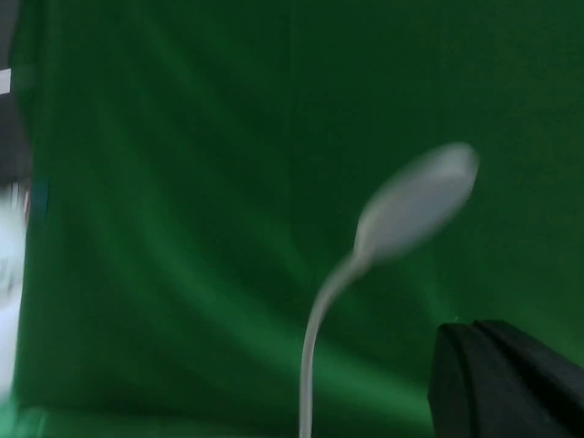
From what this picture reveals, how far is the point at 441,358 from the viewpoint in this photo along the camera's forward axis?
4.27 inches

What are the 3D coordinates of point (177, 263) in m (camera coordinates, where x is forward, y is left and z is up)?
(0.602, 0.126, -0.049)

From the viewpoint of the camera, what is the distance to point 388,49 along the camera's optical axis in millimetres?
539

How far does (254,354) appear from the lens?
24.01 inches

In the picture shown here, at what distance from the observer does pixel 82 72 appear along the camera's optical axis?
0.569 meters

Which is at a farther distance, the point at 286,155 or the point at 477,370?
the point at 286,155

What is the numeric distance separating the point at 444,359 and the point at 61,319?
58.3 cm

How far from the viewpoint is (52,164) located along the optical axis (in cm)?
58.2

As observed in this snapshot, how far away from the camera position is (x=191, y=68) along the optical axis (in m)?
0.564

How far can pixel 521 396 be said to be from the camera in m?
0.087

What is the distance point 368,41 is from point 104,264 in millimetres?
362

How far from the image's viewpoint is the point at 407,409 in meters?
0.615

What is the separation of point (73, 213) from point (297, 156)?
9.88 inches

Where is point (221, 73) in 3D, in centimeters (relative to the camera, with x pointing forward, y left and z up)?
(56.1, 7.3, 14.8)

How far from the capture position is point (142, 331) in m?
0.607

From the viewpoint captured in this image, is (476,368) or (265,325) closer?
(476,368)

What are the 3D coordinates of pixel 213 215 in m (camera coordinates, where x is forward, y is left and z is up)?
(0.595, 0.085, 0.004)

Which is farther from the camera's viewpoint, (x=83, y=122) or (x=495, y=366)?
(x=83, y=122)

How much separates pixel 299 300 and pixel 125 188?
0.226 m

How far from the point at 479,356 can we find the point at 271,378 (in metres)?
0.540

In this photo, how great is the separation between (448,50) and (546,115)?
0.115 meters
